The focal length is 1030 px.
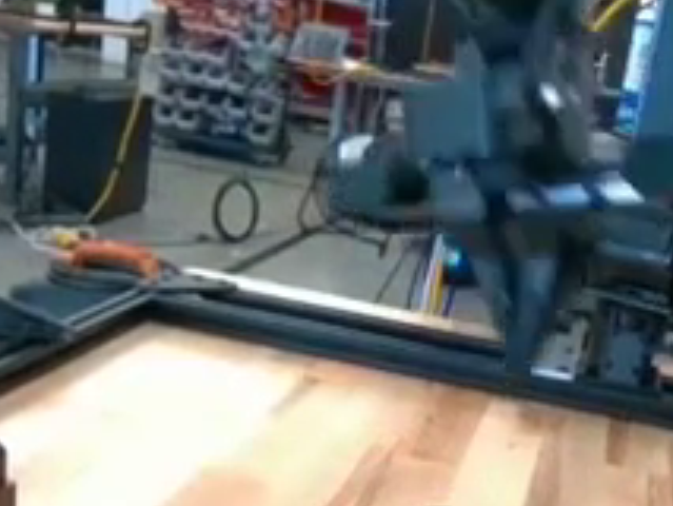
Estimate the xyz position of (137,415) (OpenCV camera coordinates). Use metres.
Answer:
(-0.093, 0.079, 0.508)

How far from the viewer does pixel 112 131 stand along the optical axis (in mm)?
3750

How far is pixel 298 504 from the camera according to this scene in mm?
442

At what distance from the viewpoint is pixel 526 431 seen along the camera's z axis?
530 mm

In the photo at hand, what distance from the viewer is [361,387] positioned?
565mm

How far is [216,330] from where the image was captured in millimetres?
646

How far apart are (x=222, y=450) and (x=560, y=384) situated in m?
0.219

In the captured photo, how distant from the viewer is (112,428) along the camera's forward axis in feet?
1.624

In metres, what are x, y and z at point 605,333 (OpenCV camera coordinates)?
(0.182, 0.053, 0.676)

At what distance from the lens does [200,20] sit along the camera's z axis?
14.203 feet

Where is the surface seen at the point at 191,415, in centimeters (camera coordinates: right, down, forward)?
(-6.9, 8.0, 51.3)

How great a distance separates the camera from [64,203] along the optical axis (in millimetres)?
3744

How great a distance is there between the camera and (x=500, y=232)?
446 mm
